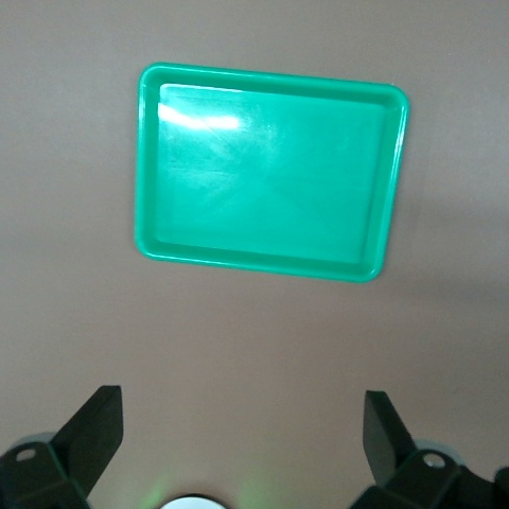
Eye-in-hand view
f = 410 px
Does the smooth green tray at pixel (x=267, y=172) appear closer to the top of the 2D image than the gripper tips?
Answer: Yes.
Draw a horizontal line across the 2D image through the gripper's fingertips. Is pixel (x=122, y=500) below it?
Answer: Yes.
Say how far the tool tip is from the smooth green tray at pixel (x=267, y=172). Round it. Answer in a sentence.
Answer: From the end effector fingertips to the smooth green tray at pixel (x=267, y=172) it is 43cm.
